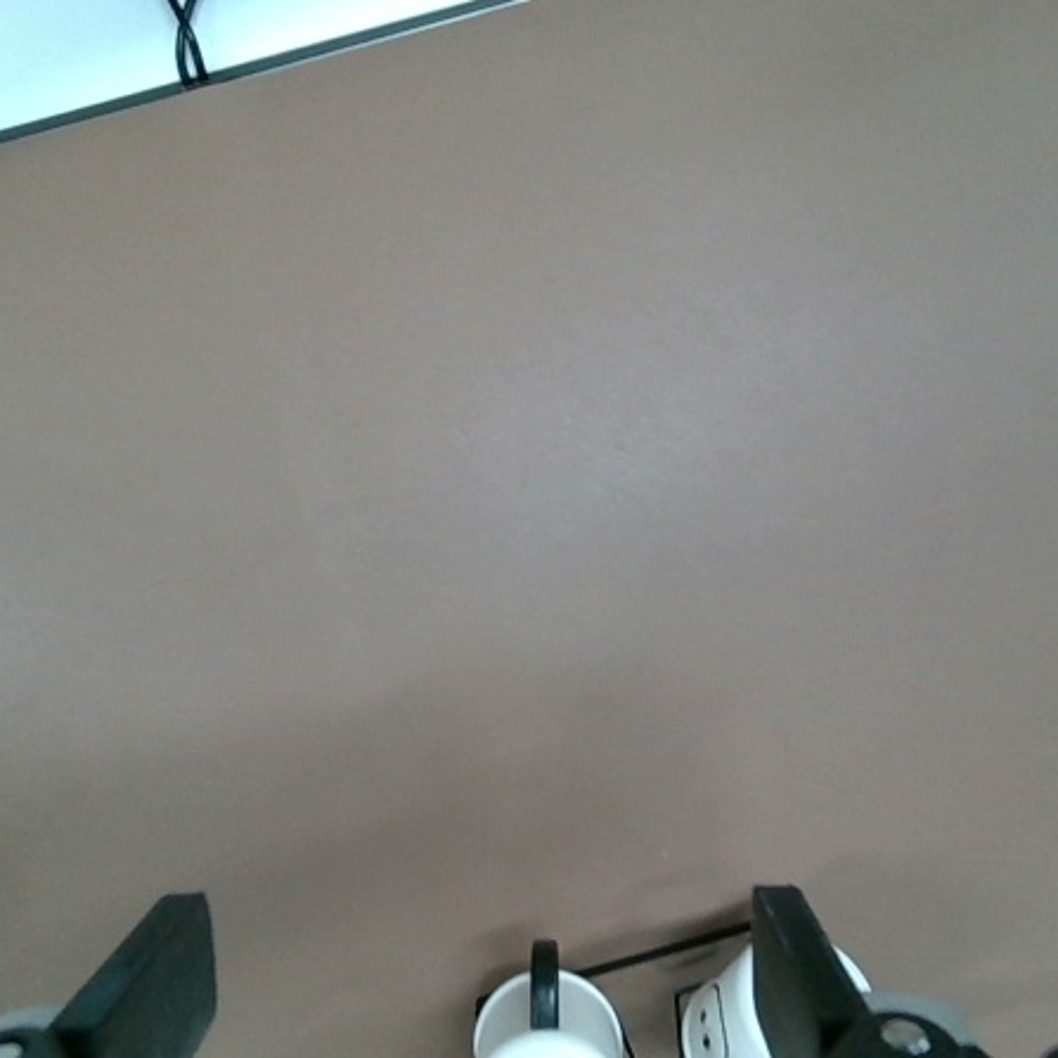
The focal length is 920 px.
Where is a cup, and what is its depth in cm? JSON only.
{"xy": [547, 1042], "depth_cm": 50.9}
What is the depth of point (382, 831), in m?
0.64
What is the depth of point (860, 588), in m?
0.64
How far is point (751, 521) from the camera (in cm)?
63.1
